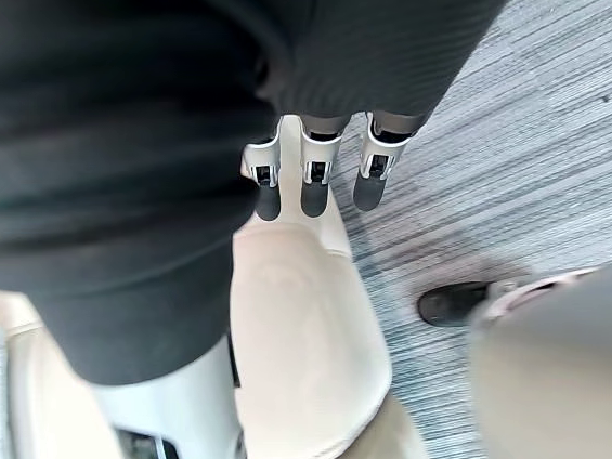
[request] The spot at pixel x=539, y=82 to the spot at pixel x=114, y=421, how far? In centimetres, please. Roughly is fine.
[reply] 73 centimetres
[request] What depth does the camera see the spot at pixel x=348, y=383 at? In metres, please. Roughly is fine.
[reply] 0.32 metres
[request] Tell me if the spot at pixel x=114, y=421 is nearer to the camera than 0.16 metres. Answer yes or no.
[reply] Yes
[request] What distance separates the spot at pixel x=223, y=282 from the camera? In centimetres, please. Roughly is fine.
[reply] 7 centimetres
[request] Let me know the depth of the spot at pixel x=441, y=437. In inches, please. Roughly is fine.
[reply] 21 inches
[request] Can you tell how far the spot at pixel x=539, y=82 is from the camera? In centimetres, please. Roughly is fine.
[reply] 57 centimetres
